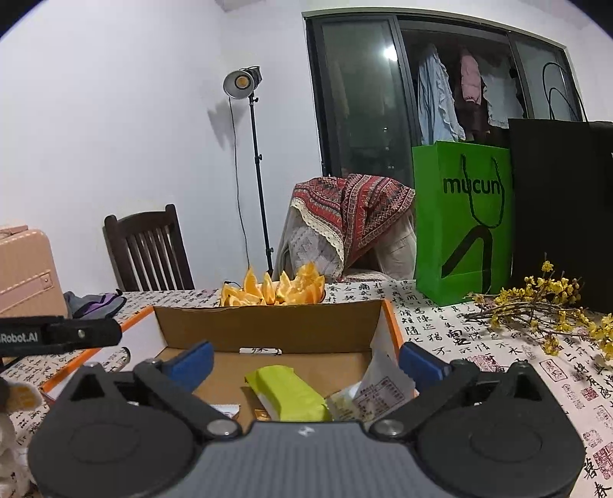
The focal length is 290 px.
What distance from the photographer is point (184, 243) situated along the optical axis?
126.9 cm

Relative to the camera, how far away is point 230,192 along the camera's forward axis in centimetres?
178.5

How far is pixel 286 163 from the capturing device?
67.61 inches

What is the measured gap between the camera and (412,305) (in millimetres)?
468

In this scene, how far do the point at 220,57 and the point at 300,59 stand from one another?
0.574 m

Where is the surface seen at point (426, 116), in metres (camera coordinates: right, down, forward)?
(1.064, -1.435, 2.108)

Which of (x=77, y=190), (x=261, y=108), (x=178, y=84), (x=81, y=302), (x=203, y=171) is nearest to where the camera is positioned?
(x=81, y=302)

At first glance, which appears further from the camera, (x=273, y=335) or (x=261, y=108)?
(x=261, y=108)

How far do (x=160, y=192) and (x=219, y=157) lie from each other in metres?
0.670

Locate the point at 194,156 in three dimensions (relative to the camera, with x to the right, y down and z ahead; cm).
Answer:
(-60.5, -64.4, 134.9)

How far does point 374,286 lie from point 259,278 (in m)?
1.389

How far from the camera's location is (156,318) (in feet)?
1.251

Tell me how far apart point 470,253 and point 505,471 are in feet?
1.524

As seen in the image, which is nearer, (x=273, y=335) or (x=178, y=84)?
(x=273, y=335)

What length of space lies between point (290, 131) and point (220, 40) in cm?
97.6

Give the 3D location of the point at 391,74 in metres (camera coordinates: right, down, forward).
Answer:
(0.595, -1.434, 1.591)

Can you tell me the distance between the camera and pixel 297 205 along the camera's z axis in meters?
1.123

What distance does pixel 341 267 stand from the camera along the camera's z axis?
3.326 ft

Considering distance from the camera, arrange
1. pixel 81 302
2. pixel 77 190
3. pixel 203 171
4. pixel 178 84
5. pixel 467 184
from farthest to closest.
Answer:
pixel 203 171 → pixel 178 84 → pixel 77 190 → pixel 81 302 → pixel 467 184

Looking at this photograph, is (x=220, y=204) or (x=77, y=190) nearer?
(x=77, y=190)

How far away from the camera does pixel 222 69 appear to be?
153.4 cm

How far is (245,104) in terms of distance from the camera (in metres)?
1.522

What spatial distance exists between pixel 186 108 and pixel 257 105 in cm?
52.9
